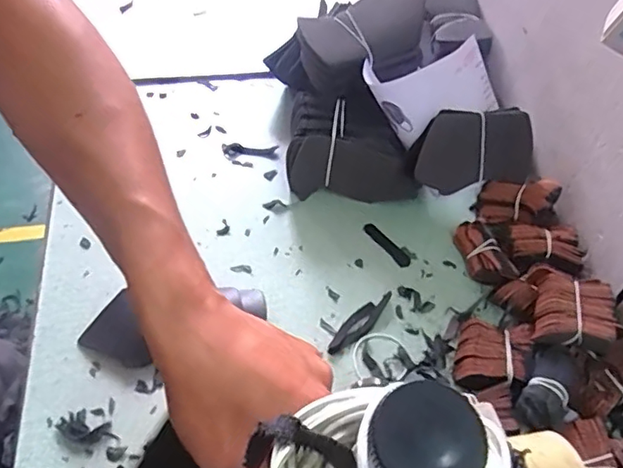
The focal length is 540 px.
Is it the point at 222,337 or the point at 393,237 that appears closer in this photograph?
the point at 222,337

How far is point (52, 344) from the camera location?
0.491 meters

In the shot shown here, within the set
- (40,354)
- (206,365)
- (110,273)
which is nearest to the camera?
(206,365)

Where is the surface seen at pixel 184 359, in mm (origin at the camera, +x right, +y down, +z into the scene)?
(-59, 58, 252)

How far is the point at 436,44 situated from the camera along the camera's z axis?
680 mm

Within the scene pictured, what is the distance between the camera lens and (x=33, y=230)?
4.735 feet

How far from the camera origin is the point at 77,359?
48.3 centimetres

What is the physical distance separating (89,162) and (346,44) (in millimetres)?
380

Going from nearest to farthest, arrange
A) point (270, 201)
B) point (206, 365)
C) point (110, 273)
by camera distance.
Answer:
point (206, 365) < point (110, 273) < point (270, 201)

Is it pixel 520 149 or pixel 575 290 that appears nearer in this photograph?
pixel 575 290

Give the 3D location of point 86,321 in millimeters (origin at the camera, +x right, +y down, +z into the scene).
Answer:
(-211, 82, 509)

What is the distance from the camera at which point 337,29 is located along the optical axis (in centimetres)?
59.3

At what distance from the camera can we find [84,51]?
30.2cm

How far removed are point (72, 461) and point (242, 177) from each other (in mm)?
334

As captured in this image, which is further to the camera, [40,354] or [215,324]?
[40,354]

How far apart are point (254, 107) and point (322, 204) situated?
0.196 meters

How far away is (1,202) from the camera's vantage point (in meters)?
1.502

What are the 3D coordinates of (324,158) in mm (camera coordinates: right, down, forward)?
(14, -81, 582)

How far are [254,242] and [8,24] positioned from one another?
0.324 m

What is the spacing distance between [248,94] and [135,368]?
40.0 centimetres

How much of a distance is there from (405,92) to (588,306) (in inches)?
10.50

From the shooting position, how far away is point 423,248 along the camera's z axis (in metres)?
0.578

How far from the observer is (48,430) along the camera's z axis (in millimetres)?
444
